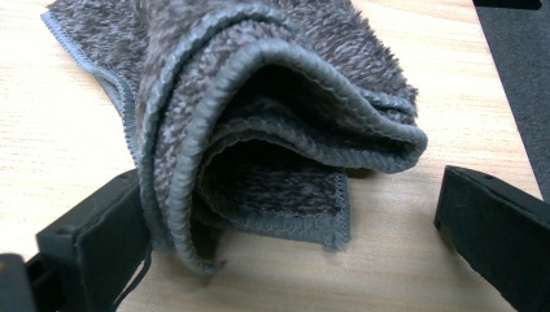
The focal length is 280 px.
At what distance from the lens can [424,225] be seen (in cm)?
9.7

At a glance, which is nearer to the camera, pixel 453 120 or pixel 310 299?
pixel 310 299

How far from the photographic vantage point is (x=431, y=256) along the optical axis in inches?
3.63

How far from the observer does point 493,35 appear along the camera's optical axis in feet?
3.35

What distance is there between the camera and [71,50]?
0.12 metres

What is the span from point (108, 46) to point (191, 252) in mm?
103

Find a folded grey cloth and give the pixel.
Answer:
(273, 109)

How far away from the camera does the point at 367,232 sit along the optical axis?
96 mm

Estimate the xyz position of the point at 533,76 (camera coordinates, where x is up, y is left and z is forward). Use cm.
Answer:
(26.6, -86.5, 93.5)

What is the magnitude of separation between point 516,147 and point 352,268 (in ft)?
0.27

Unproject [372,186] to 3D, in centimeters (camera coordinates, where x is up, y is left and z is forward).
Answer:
(-1.1, -3.6, 10.3)

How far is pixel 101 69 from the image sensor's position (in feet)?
0.37

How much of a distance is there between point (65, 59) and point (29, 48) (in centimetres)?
2.1

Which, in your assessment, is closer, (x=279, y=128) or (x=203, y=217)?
(x=279, y=128)

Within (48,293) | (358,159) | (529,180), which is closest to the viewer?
(48,293)

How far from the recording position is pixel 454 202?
78mm

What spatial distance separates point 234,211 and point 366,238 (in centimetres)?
4.6

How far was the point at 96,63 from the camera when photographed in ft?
0.38
